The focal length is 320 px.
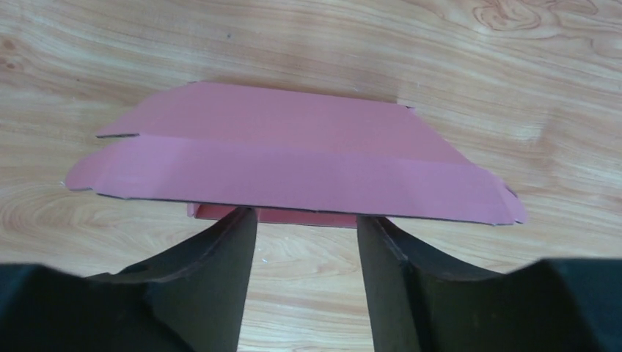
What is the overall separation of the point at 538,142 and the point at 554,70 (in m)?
0.05

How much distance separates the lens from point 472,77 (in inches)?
8.13

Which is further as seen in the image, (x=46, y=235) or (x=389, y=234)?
(x=46, y=235)

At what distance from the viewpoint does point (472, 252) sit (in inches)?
9.96

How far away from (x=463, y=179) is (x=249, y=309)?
205 millimetres

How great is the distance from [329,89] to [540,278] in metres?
0.18

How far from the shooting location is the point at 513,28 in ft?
0.65

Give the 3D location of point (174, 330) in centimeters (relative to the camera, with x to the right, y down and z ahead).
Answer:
(-2.7, 3.1, 6.2)

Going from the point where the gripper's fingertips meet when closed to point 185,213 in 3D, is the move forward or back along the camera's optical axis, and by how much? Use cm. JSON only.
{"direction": "forward", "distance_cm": 7.0}

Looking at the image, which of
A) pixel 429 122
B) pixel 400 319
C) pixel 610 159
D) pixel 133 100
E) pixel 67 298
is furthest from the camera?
pixel 610 159

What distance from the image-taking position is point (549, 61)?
20.8 centimetres

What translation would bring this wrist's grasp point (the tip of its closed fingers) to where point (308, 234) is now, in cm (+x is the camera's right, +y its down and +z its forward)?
(0.6, 2.7, 8.5)

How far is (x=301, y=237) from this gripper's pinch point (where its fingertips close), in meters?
0.09

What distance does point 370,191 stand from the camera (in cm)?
9.6

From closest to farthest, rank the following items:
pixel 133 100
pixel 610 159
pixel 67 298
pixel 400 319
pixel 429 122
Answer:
pixel 67 298 → pixel 400 319 → pixel 133 100 → pixel 429 122 → pixel 610 159

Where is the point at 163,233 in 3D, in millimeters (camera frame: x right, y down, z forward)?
(-102, 42, 223)

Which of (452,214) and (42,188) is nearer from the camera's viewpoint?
(452,214)

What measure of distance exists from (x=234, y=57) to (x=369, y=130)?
10.2cm

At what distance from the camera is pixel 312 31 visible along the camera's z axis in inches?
7.43

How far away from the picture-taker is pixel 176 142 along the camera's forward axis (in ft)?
0.32

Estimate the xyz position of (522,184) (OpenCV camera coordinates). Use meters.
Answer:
(0.163, 0.008, 0.237)

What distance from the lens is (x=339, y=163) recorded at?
102mm

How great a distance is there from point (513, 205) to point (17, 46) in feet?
0.85

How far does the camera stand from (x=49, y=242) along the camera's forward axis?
217 mm

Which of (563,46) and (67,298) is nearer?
(67,298)

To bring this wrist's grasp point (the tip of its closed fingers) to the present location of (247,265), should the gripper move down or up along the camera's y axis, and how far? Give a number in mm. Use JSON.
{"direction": "down", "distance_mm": 19}

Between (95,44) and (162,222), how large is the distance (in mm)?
118
